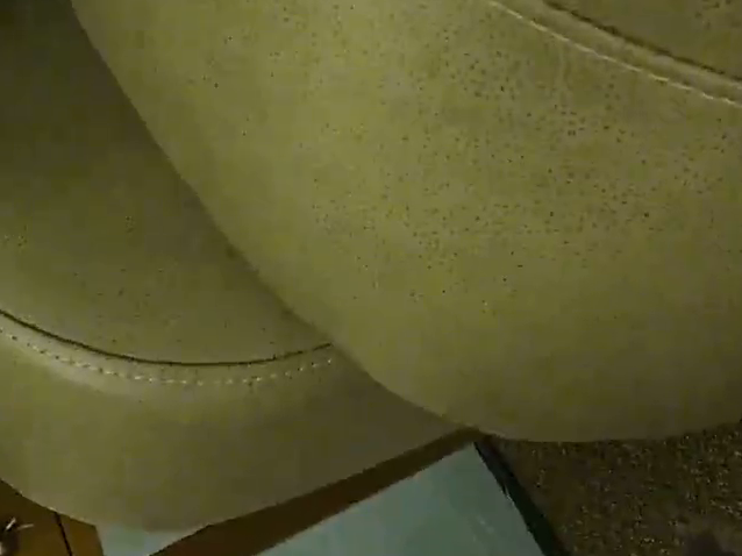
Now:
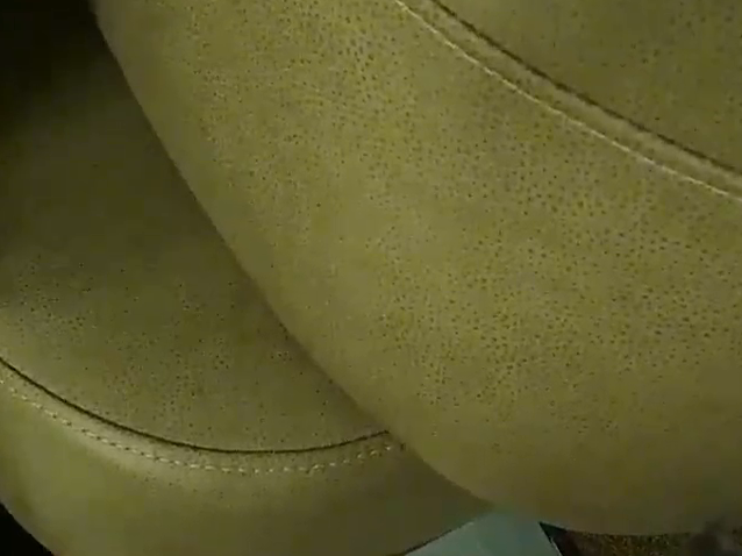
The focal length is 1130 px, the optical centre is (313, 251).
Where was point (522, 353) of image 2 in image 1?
[453, 249]
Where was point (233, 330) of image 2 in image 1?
[175, 246]
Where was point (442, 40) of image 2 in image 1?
out of view
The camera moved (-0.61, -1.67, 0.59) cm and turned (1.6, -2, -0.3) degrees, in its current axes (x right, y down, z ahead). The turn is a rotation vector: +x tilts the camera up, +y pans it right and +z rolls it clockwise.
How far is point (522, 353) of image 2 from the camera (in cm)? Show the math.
In image 1: (453, 249)
Lens distortion: small
Corrected for the turn = (453, 249) rotated by (-1.6, 2, 0.3) degrees = (493, 281)
Disparity in y = 281 - 353 = -72 px
Pixels from centre = 281 - 251 = 30 px
Depth = (focal length × move down - pixels from centre × move ahead) / disparity = (1130 × (-1.67) - 30 × 0.59) / (-72) = (-1887.1 - 17.7) / (-72) = -1904.8 / (-72) = 26.5 cm
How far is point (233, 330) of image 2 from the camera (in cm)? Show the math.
In image 1: (175, 246)
Lens distortion: small
Corrected for the turn = (175, 246) rotated by (-1.6, 2, 0.3) degrees = (215, 277)
Disparity in y = 277 - 330 = -53 px
Pixels from centre = 277 - 251 = 26 px
Depth = (focal length × move down - pixels from centre × move ahead) / disparity = (1130 × (-1.67) - 26 × 0.59) / (-53) = (-1887.1 - 15.34) / (-53) = -1902.44 / (-53) = 35.9 cm
